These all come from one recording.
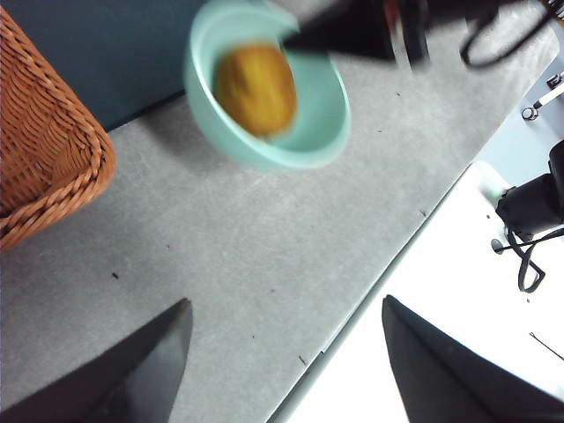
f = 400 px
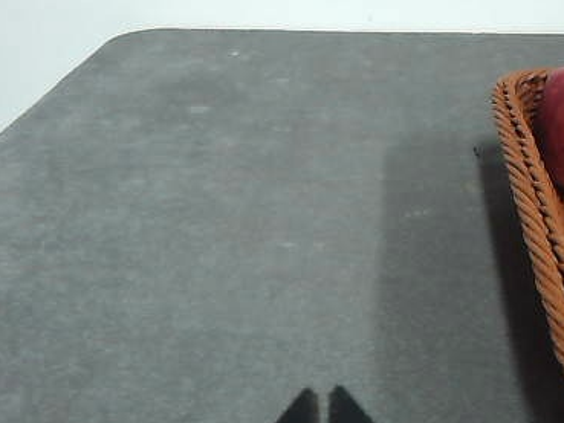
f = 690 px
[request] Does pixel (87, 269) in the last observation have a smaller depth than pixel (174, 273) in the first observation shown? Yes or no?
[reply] No
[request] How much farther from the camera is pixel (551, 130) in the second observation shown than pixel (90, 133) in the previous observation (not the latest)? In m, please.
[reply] 0.12 m
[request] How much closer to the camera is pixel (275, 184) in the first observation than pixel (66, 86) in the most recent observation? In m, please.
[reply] 0.23 m
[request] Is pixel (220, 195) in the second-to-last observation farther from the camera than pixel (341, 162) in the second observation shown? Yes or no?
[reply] No
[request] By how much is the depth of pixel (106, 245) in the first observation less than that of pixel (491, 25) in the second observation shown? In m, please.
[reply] 0.39 m
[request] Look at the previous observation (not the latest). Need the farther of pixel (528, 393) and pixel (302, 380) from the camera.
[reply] Pixel (302, 380)
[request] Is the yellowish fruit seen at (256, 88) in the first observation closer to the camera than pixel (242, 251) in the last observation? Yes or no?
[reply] Yes
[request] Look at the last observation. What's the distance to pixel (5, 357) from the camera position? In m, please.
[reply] 0.31 m
